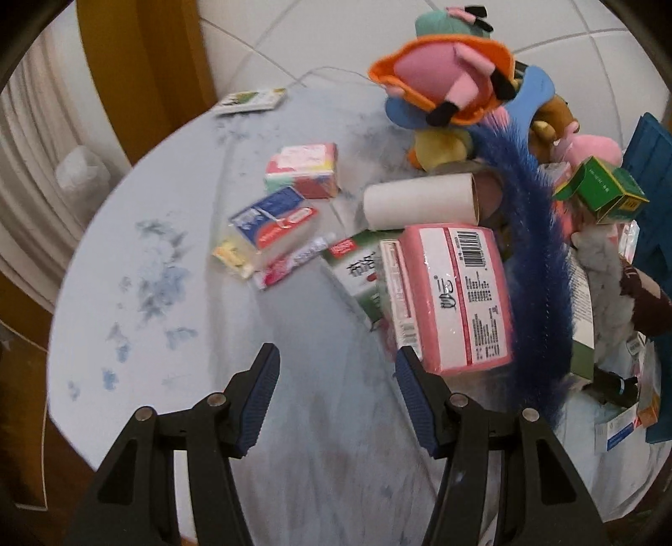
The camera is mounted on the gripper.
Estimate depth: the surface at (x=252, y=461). 16.0 centimetres
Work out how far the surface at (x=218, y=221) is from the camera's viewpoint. 28.5 centimetres
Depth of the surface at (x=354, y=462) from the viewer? 16.1 centimetres
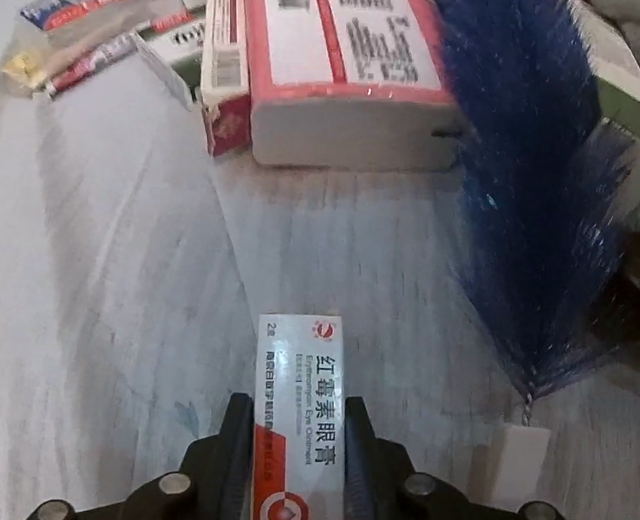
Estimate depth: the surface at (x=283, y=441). 10.1 centimetres
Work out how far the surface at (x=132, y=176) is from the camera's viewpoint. 16.6 centimetres
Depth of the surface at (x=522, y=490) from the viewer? 10.7 centimetres
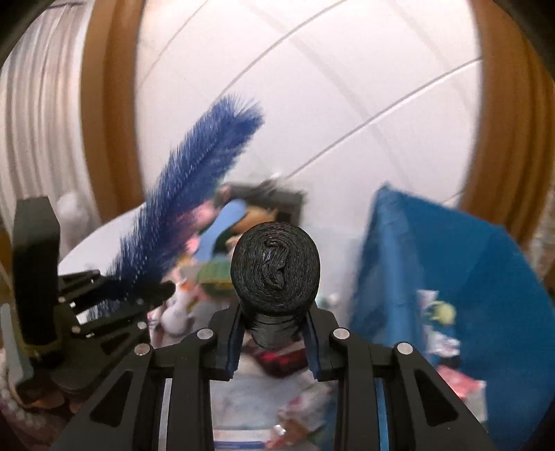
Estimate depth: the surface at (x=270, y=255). 7.5 centimetres
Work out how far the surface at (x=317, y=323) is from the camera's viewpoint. 8.8 centimetres
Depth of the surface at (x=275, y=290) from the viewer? 7.1 centimetres
